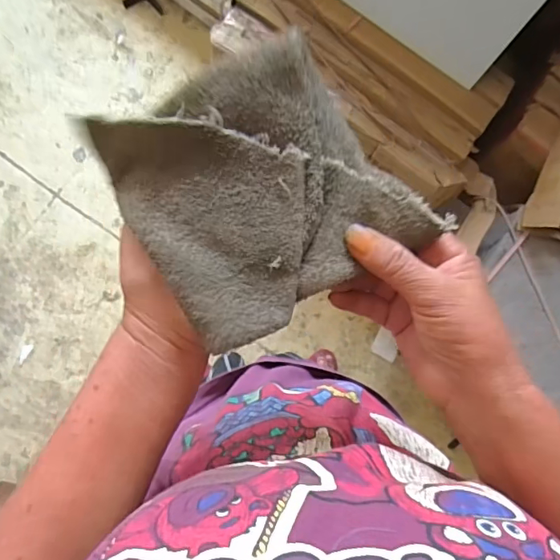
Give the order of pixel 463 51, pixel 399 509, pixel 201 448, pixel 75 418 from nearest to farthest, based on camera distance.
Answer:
pixel 399 509 → pixel 75 418 → pixel 201 448 → pixel 463 51

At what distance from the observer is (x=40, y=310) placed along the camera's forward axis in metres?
1.236

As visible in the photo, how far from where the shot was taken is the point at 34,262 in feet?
4.057

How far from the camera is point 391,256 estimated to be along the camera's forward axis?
0.904ft

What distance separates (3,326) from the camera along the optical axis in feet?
3.868

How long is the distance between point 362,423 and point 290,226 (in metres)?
0.164

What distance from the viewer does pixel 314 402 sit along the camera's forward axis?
15.16 inches

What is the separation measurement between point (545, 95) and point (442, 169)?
1.068 feet

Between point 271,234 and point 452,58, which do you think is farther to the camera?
point 452,58

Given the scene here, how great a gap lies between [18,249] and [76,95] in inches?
16.99

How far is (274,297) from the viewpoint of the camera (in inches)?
11.37

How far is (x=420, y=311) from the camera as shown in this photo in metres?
0.273

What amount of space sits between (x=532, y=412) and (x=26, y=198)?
1286 millimetres

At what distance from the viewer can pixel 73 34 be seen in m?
1.311

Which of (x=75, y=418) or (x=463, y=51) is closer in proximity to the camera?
(x=75, y=418)

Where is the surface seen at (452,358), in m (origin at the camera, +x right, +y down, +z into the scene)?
(0.093, 0.042, 0.268)

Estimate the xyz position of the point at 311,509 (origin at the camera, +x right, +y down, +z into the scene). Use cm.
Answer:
(1.4, 10.0, 21.6)

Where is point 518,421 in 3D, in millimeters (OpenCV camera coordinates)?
(125, 74, 260)

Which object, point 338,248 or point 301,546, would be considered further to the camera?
point 338,248

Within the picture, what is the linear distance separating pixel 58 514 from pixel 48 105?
1259mm

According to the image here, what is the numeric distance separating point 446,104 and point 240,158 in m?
0.942

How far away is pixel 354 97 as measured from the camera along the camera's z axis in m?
1.110

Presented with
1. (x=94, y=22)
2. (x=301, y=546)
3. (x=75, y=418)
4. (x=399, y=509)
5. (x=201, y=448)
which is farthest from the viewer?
(x=94, y=22)
